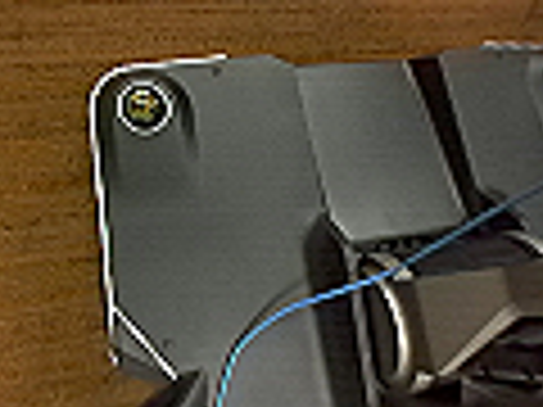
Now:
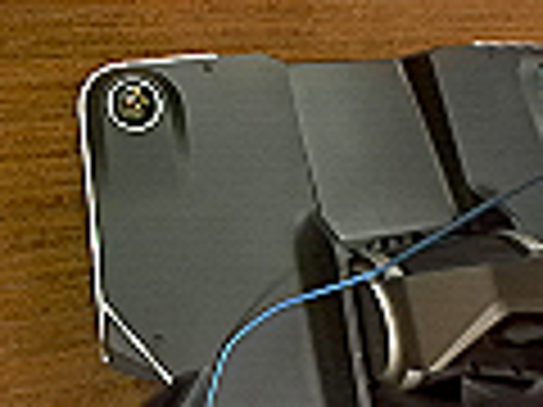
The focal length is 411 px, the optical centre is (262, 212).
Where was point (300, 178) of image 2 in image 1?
[310, 183]
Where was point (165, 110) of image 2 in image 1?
[174, 114]
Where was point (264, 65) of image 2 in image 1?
[273, 68]
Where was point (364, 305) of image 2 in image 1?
[373, 307]
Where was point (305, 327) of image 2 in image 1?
[314, 330]
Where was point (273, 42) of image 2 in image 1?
[281, 44]
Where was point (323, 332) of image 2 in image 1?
[332, 336]
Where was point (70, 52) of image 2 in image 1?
[77, 53]
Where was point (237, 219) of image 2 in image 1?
[246, 222]
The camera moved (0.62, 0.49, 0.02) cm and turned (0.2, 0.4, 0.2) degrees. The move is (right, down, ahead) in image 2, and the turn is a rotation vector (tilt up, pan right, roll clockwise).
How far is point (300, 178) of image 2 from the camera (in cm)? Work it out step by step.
Match in image 1: (310, 183)
Lens distortion: small
Without the rotation = (310, 183) rotated by (-0.2, -0.4, -0.2) degrees = (307, 184)
Parallax in x = 307 - 300 = 7 px, too small to triangulate
Depth ≈ 43.9 cm
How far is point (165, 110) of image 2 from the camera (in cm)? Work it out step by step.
Match in image 1: (174, 114)
Lens distortion: small
Without the rotation = (174, 114) rotated by (-0.2, -0.4, -0.2) degrees = (171, 116)
Parallax in x = 171 - 165 = 6 px, too small to triangulate
Depth ≈ 42.5 cm
